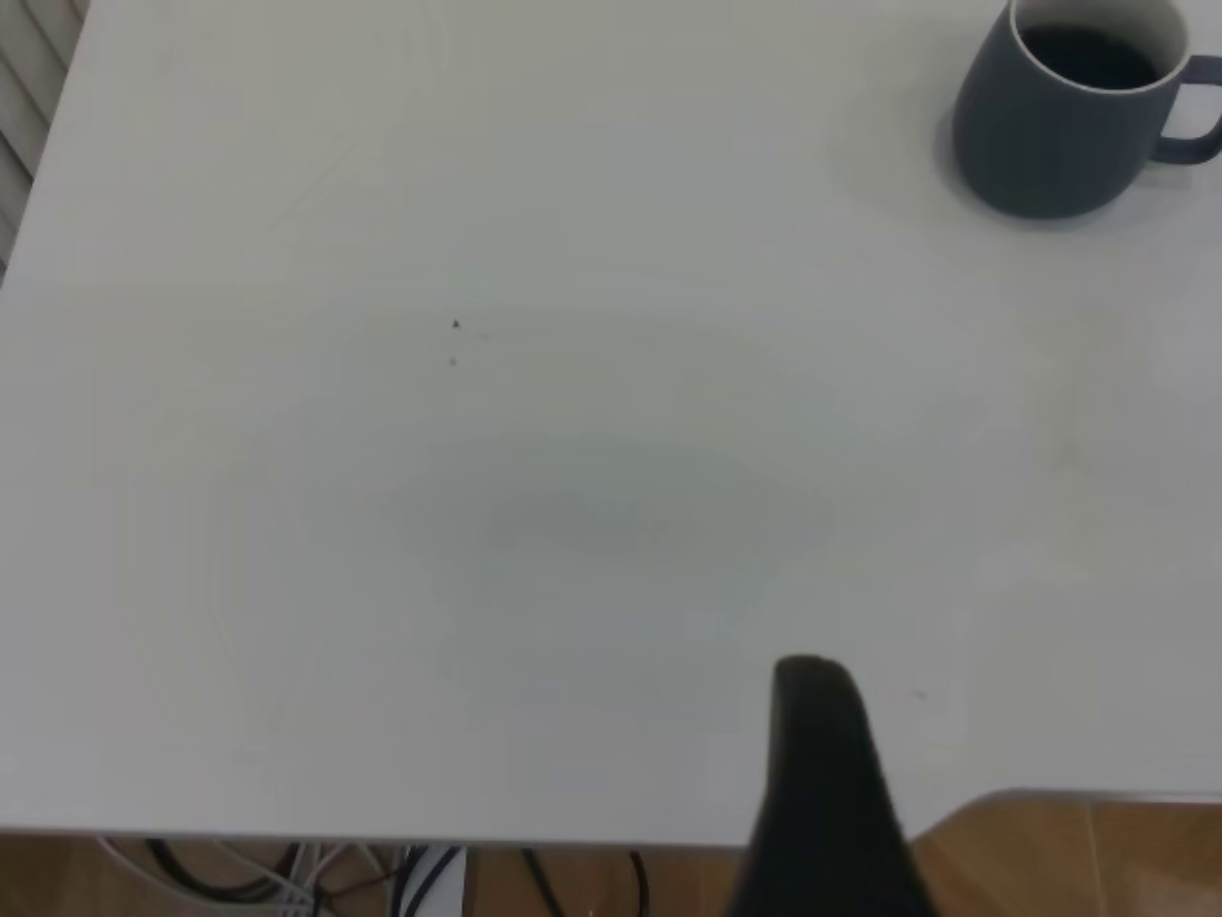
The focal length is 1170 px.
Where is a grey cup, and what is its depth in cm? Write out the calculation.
Position in the image: (1072, 115)
Opposite edges: (953, 109), (1171, 109)
Size in the image = 1171 - 953 = 218 px
True size ≈ 9.7 cm
Depth = focal length × true size / size in the image = 1170 × 9.7 / 218 = 52.1 cm
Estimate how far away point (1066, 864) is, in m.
1.08
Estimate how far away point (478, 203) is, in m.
0.56
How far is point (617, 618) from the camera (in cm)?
47.0
